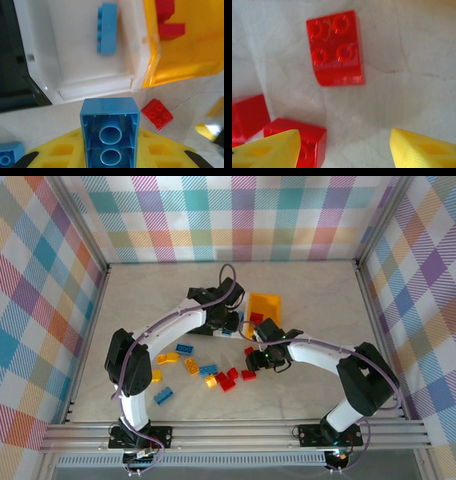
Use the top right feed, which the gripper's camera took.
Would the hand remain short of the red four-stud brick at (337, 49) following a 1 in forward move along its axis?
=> No.
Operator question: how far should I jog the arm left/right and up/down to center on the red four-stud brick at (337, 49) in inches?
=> left 0.2, up 2.2
